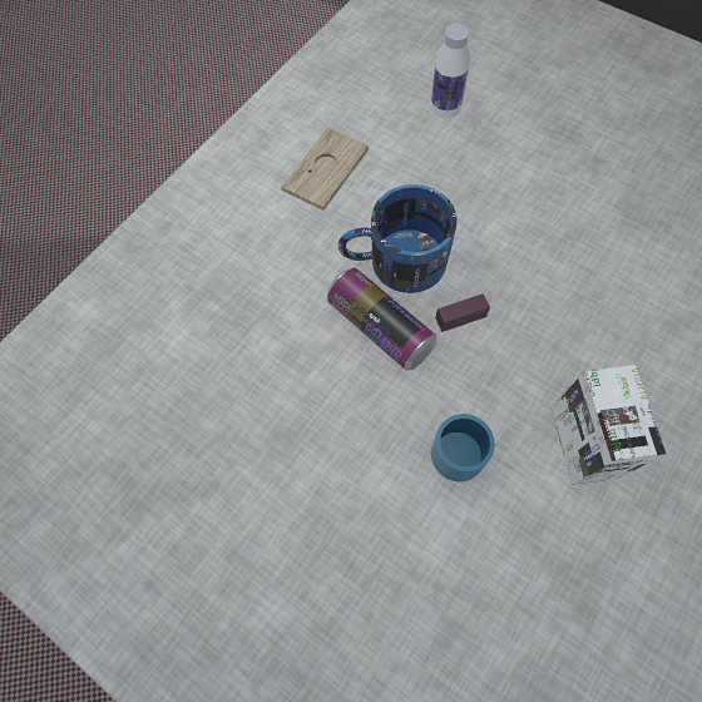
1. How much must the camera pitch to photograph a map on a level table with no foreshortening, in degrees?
23 deg
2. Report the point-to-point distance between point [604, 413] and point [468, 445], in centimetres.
15.7cm
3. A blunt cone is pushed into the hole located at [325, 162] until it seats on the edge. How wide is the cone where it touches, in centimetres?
3.0cm
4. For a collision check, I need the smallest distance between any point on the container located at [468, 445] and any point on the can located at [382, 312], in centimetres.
7.6cm
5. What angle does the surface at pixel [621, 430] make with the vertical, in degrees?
90 deg
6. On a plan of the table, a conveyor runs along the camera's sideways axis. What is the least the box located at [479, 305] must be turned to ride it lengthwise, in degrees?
20 deg
